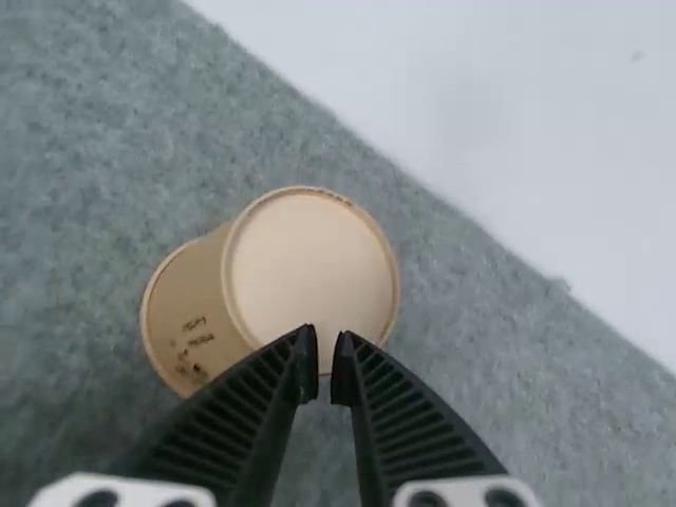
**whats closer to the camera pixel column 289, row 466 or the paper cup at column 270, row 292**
paper cup at column 270, row 292

